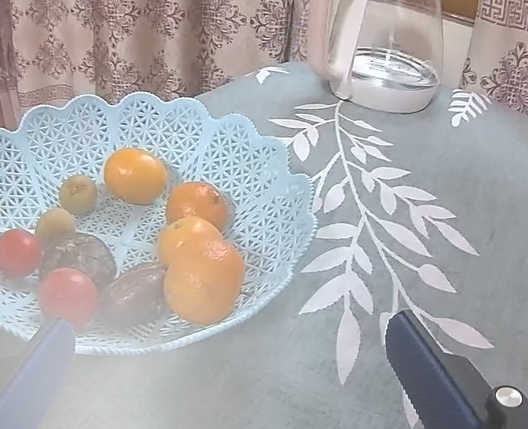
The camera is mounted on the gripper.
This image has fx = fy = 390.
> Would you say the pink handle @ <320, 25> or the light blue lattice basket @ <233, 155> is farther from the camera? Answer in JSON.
{"answer": "pink handle"}
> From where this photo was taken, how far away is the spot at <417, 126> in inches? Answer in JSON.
{"answer_in": 16.1}
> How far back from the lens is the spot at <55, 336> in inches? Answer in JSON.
{"answer_in": 3.6}
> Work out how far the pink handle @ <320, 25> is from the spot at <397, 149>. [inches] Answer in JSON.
{"answer_in": 6.1}
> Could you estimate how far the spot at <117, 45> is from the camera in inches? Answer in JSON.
{"answer_in": 29.1}
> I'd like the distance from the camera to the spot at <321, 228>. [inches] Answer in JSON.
{"answer_in": 10.6}
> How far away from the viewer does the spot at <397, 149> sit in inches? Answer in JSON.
{"answer_in": 14.2}
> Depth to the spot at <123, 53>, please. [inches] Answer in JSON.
{"answer_in": 29.5}
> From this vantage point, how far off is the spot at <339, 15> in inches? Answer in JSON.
{"answer_in": 15.7}
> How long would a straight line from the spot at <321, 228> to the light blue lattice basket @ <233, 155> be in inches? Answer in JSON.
{"answer_in": 3.2}
